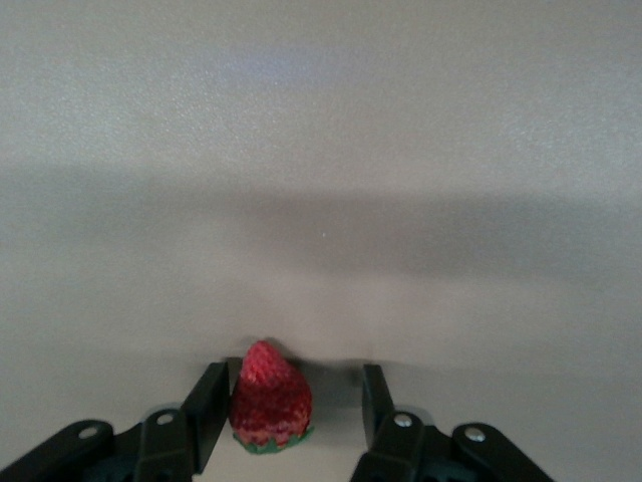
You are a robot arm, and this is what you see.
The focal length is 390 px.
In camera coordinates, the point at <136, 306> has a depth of six inches.
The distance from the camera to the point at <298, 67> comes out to five inches.
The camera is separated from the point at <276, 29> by five inches.
